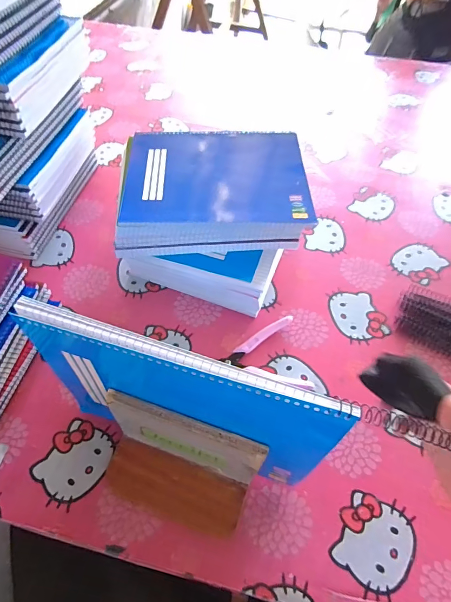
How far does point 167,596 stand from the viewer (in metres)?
0.476

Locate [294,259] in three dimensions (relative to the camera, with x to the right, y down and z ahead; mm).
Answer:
(106, -65, 575)

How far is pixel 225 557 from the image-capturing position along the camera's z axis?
346 mm

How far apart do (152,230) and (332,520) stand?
1.287 ft

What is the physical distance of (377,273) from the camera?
1.861 feet

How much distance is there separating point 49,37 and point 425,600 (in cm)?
76.5

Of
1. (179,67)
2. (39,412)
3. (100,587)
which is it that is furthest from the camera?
(179,67)

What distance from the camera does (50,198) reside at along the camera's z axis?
525 mm

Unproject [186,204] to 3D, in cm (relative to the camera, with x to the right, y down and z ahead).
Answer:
(-5.3, -12.9, 49.1)

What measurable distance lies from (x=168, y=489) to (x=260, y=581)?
0.120m

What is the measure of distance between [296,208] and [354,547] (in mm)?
382

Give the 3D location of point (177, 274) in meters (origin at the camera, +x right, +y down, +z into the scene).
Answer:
(-0.068, -0.037, 0.507)

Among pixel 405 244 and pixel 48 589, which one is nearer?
pixel 48 589

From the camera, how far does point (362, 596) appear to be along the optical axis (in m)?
0.338

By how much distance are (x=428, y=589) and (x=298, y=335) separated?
0.935ft

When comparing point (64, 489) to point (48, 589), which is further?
point (48, 589)

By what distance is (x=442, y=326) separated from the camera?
512mm

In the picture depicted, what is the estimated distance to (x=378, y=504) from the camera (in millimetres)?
383

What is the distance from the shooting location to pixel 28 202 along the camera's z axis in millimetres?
482

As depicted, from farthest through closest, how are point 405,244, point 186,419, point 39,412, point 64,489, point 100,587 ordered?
1. point 405,244
2. point 100,587
3. point 39,412
4. point 64,489
5. point 186,419

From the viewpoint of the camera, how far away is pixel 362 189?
676 mm

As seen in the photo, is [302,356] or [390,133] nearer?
[302,356]

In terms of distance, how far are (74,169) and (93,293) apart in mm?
218
